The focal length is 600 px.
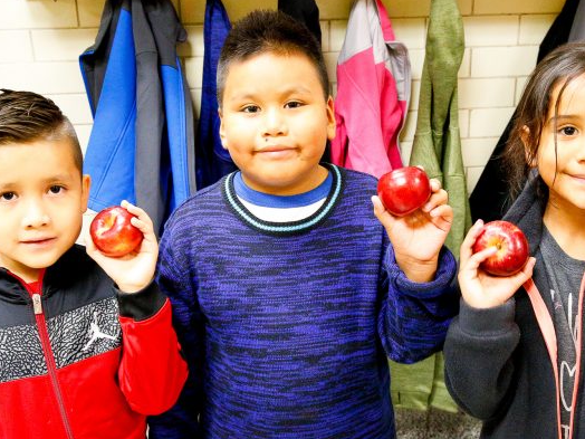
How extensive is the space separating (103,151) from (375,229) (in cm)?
124

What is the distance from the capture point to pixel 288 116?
3.55 ft

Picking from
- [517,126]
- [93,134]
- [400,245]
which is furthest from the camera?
[93,134]

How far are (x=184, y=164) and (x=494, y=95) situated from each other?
4.24 ft

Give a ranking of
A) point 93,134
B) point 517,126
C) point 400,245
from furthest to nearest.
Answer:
point 93,134 > point 517,126 > point 400,245

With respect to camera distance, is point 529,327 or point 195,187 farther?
point 195,187

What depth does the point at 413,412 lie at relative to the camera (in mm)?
2583

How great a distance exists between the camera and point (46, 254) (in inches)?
43.6

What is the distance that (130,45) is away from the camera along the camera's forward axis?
2.08 meters

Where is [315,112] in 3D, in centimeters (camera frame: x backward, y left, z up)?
(-110, -4, 20)

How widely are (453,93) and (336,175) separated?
116cm

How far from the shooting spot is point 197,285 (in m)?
1.16

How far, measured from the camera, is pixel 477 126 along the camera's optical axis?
2.49m

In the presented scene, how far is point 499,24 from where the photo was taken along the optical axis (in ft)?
7.80

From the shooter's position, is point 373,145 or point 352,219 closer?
point 352,219

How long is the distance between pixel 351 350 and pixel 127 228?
46cm

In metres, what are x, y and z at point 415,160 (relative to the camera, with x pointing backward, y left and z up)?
(-2.21, -0.45, 0.22)

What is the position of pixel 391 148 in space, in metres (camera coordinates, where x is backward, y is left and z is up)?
(-2.23, -0.37, 0.26)

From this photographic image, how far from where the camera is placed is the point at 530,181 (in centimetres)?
112

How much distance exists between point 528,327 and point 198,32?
177 cm

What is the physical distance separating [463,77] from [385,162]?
630 mm

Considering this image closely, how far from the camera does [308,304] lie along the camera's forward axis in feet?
3.65

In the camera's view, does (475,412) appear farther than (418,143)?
No
